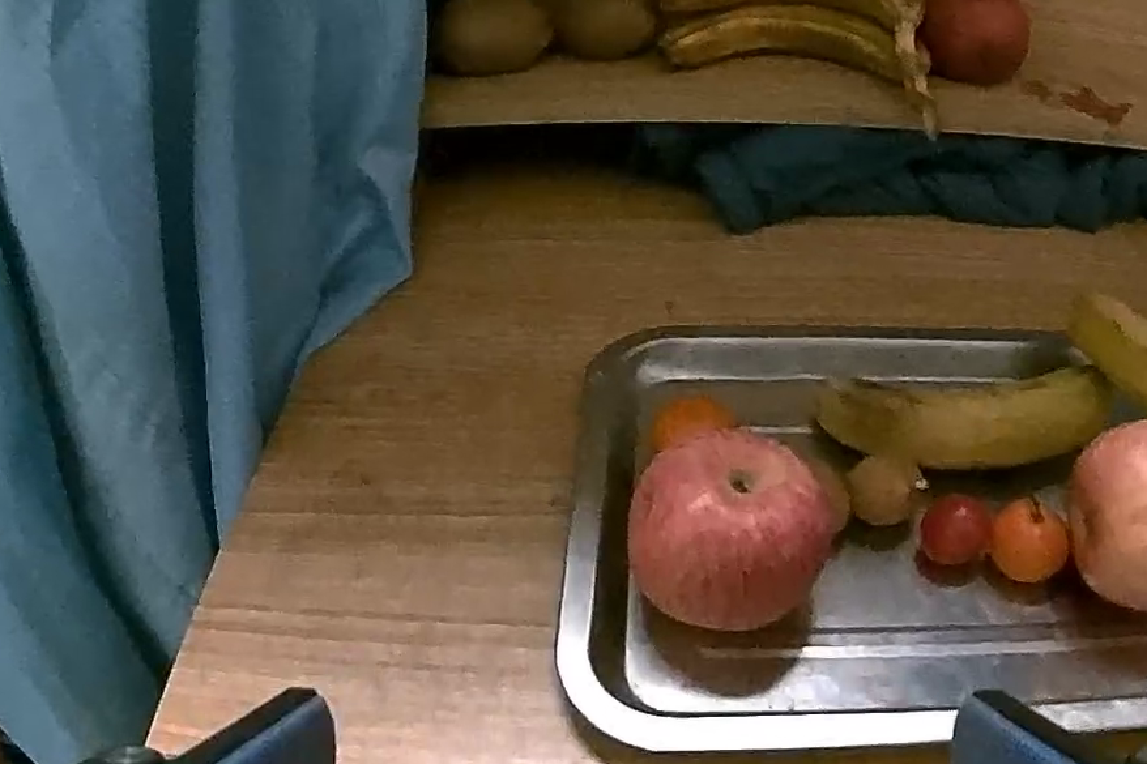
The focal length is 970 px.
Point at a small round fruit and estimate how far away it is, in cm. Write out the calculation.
Pixel: (1031, 540)
Endpoints: (1031, 496), (1031, 583)
Apparent size = 583 - 496 = 87 px
Real size ≈ 3.0 cm
Depth = focal length · real size / apparent size = 970 · 3.0 / 87 = 33.4 cm
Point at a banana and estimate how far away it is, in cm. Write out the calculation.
Pixel: (951, 427)
Endpoints: (962, 385), (967, 469)
Apparent size = √((967 - 962)² + (469 - 385)²) = 84 px
Real size ≈ 3.1 cm
Depth = focal length · real size / apparent size = 970 · 3.1 / 84 = 35.8 cm
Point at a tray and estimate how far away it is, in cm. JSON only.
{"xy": [886, 652], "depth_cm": 30.6}
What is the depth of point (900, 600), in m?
0.32
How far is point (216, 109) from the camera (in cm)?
32.0
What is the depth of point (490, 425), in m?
0.39
